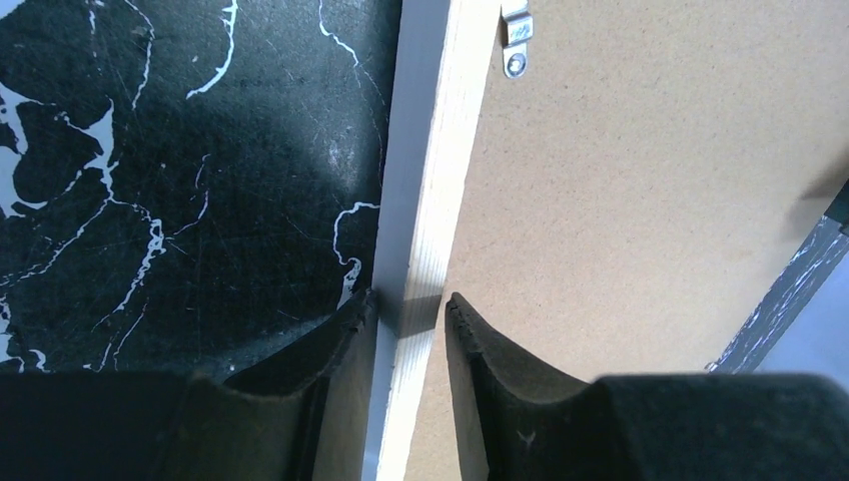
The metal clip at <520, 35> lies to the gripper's right.
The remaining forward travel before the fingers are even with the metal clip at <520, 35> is 3.7 cm.
